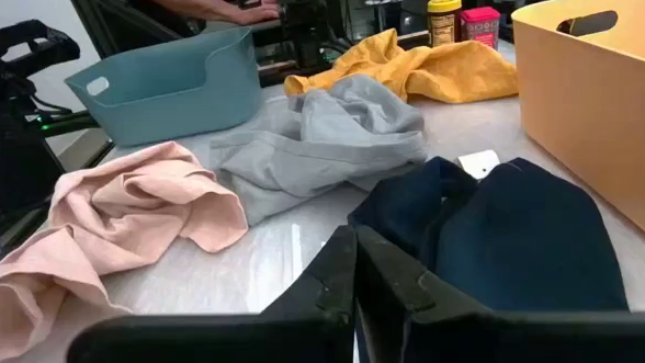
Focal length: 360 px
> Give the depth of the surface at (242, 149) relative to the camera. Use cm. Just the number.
39.5
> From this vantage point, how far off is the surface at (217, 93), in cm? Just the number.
51.7
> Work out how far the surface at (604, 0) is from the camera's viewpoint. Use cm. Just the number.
35.1
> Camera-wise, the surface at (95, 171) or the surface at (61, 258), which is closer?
surface at (61, 258)
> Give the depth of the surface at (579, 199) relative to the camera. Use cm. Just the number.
26.1
